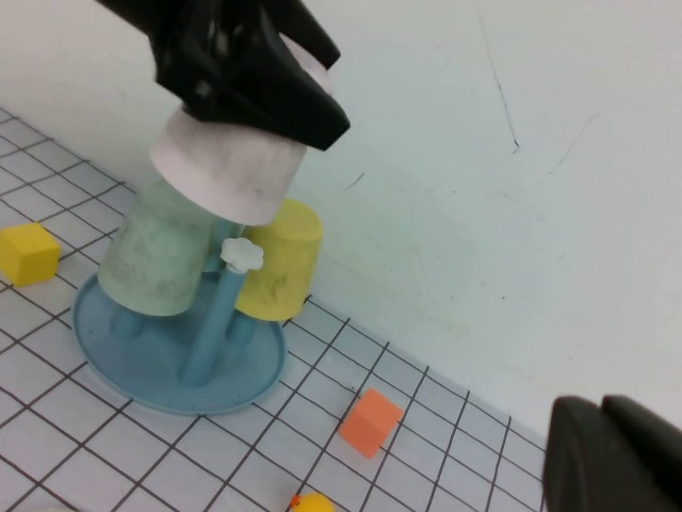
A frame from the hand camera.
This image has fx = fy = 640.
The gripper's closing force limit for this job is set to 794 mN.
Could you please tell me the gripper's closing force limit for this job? The closing force limit is 794 mN.
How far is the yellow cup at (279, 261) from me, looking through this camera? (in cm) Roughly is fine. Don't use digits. forty-four centimetres
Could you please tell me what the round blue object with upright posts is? A cup rack.
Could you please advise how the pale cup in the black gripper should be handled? Hold it gently and steadily.
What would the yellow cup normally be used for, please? It is normally used for holding a drink.
